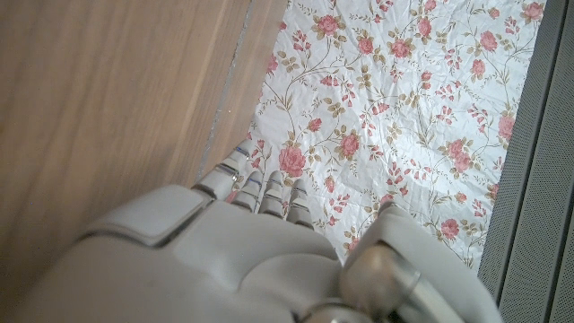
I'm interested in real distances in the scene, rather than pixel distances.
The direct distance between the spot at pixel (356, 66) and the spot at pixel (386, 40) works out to 4.8 inches.
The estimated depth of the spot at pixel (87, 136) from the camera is 4.3 inches.
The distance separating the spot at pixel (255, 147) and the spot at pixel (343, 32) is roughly 16.2 inches.
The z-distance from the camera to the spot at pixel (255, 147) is 22.1 inches.
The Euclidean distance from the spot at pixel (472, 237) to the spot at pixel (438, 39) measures 23.3 inches.
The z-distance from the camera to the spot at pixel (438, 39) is 24.9 inches.
